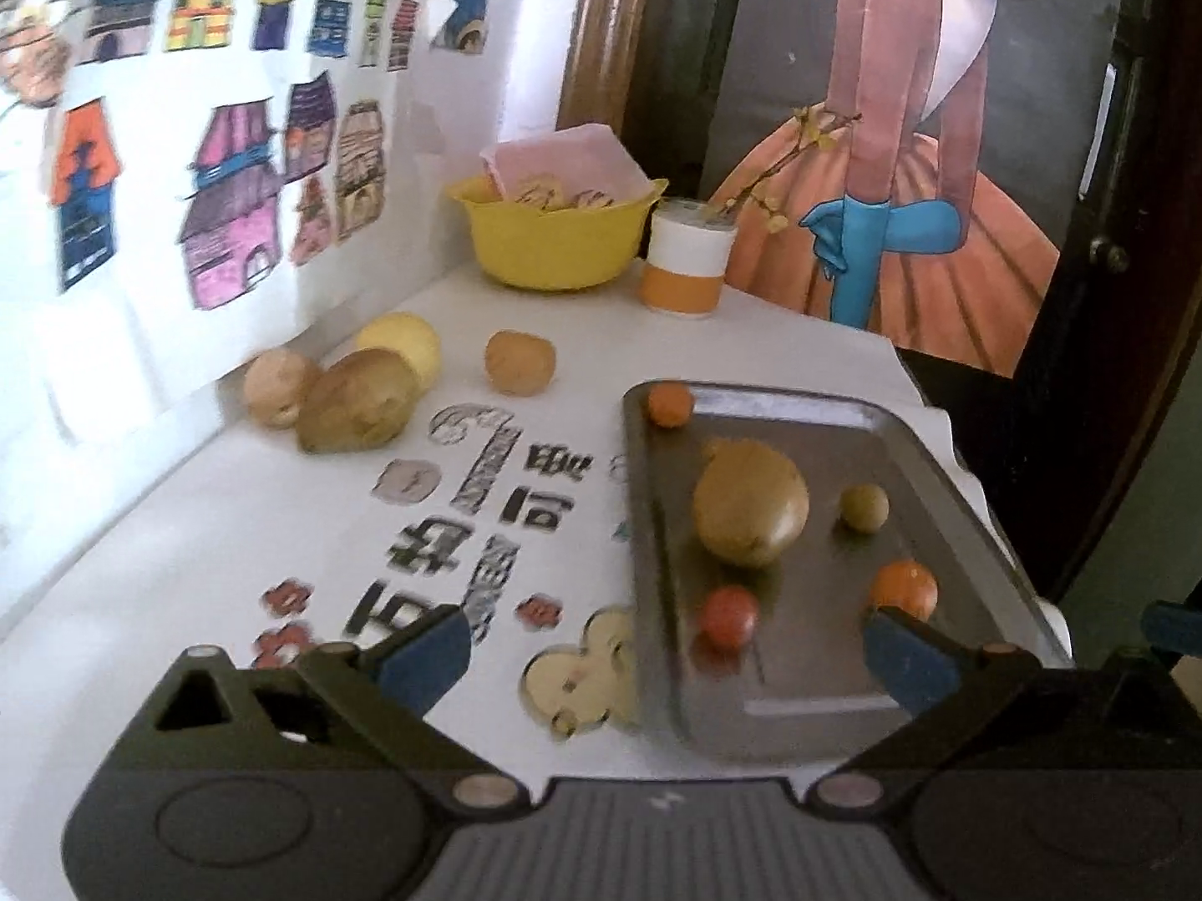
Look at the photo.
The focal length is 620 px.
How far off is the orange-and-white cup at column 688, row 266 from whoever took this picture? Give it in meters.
0.561 m
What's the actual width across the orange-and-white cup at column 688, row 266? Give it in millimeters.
75 mm
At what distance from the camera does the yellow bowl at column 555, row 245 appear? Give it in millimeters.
524 mm
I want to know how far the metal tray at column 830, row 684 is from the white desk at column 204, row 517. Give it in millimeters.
301 mm
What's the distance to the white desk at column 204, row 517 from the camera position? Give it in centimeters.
24.0 cm
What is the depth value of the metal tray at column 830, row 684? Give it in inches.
9.4 in
